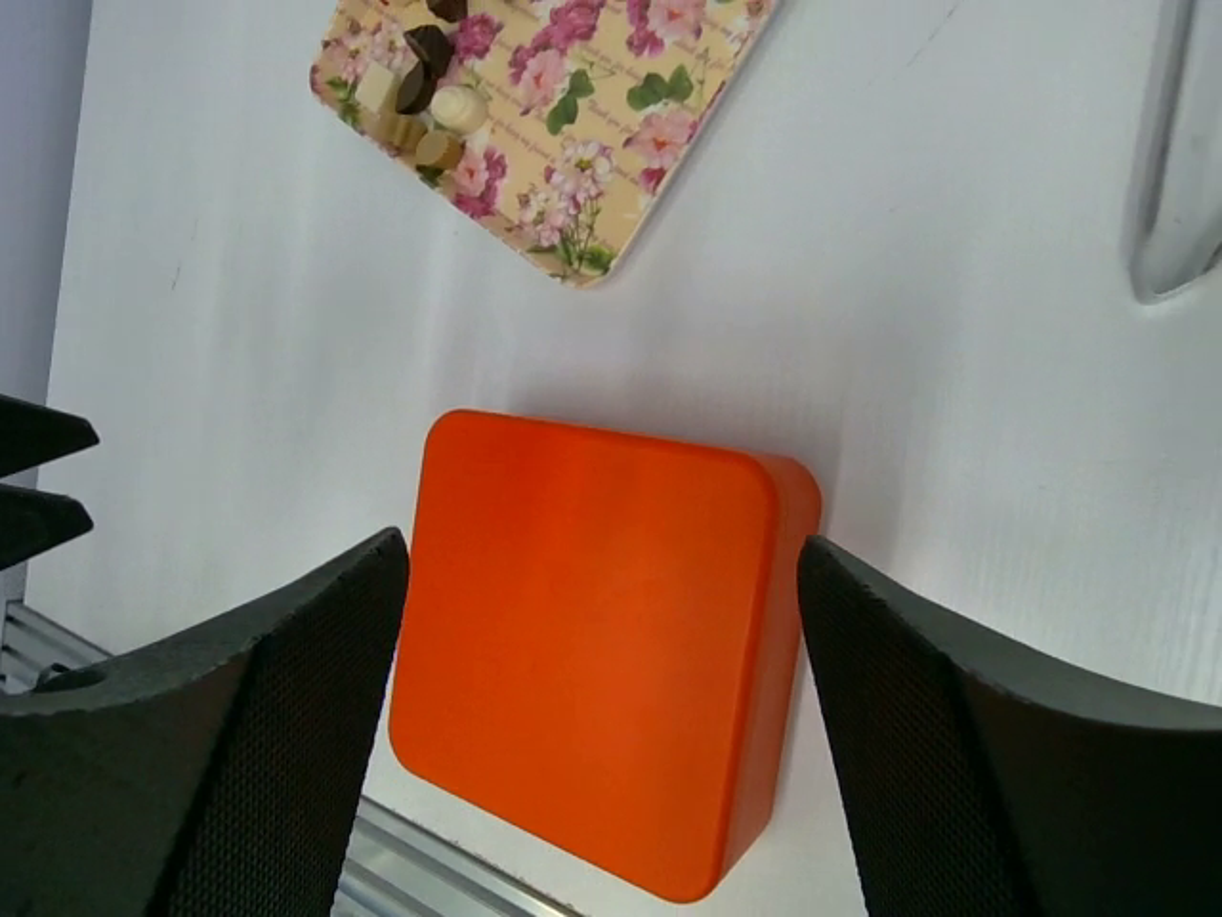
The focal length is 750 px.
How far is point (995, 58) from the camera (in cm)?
30.4
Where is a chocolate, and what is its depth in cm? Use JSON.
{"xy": [430, 46], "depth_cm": 43.6}
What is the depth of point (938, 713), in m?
0.085
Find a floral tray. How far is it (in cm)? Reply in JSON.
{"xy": [600, 90], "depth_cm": 39.6}
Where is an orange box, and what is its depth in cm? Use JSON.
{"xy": [600, 635], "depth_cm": 31.4}
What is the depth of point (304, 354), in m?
0.516
